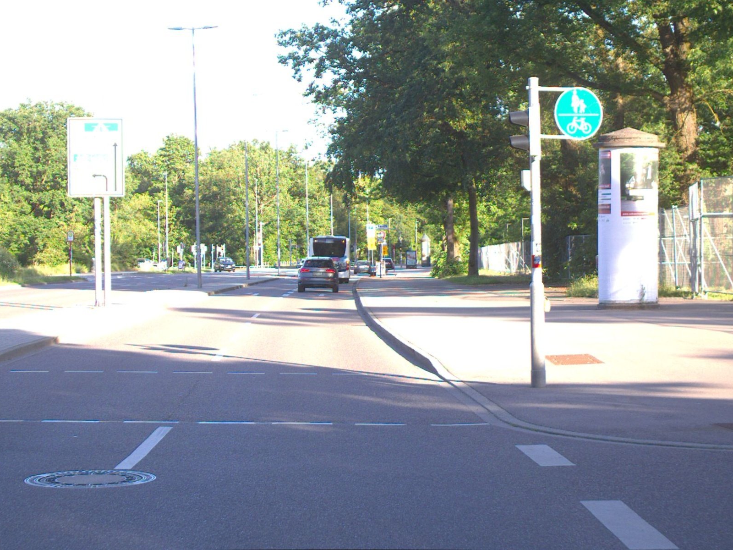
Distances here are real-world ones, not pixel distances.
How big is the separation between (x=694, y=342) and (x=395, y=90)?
4857 centimetres

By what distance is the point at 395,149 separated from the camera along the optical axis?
7192cm

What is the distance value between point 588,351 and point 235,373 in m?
5.39

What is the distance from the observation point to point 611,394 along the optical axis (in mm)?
16946

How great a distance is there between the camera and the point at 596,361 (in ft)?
69.8

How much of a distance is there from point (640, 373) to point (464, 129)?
5337 centimetres

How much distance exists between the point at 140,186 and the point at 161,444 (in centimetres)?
2993

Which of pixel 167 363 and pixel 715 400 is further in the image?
pixel 167 363

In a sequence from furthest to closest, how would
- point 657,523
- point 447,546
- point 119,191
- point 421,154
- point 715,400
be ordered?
point 421,154
point 119,191
point 715,400
point 657,523
point 447,546

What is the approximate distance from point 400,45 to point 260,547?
6806cm

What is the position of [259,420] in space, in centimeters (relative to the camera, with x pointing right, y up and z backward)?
(-99, -134, -1459)

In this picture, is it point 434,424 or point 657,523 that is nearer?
point 657,523

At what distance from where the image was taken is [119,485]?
33.8ft

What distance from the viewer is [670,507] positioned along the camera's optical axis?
9161mm

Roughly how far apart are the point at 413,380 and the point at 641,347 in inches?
194

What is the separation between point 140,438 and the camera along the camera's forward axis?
1287 centimetres

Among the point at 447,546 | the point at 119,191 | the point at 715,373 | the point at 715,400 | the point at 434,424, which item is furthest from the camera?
the point at 119,191

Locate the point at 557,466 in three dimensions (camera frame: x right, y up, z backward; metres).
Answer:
(1.35, -1.34, -11.11)

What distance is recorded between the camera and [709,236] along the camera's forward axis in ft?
144

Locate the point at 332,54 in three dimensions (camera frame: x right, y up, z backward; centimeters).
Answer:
(-158, 1006, -7200)

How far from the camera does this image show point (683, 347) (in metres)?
23.0

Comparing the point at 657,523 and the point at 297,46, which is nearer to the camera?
the point at 657,523

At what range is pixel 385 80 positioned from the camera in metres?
72.8
